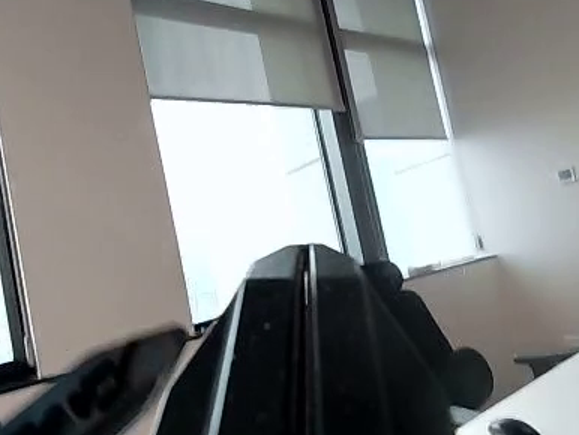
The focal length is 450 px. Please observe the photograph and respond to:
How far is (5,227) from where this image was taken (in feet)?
4.72

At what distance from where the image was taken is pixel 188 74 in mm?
1911

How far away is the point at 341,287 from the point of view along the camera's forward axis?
0.241 feet

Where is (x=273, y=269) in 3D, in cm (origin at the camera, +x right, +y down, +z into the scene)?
(-0.3, 0.9, 8.2)

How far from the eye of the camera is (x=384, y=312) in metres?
0.07

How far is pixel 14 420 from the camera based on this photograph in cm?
17.7

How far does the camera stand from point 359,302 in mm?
70

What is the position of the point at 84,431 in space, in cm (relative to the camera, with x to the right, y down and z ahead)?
(-7.4, 7.8, 16.9)

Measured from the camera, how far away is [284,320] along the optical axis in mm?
68

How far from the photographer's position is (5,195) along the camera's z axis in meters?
1.40

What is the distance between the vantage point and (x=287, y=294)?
2.91 inches
